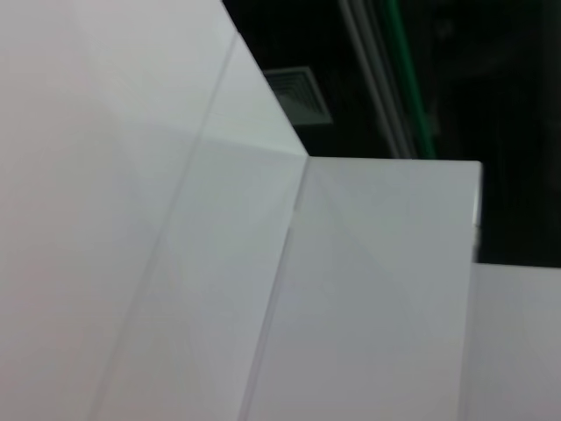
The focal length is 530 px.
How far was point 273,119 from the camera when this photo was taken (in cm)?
115.8

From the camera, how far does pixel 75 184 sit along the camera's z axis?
0.657 meters

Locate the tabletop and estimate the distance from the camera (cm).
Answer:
[175, 280], 85.3 cm

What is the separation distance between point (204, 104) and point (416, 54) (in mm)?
2494

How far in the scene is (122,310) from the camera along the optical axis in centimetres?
74.3

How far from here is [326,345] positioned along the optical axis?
1085 mm

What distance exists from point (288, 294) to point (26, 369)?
0.647m

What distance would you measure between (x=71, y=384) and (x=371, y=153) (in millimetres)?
3001

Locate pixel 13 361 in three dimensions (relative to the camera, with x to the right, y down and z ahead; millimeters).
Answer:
(-285, 163, 590)

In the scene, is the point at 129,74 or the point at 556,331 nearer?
the point at 129,74

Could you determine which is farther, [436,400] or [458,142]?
[458,142]

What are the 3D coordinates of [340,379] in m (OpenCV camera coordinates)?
(0.127, 0.323, 1.039)

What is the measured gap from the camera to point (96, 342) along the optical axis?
70.0 cm

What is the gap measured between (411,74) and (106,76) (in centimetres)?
262.3

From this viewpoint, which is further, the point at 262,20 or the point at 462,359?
the point at 262,20

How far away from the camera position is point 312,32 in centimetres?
292.1

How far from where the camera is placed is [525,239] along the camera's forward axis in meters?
4.125

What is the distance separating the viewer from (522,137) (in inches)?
138.24
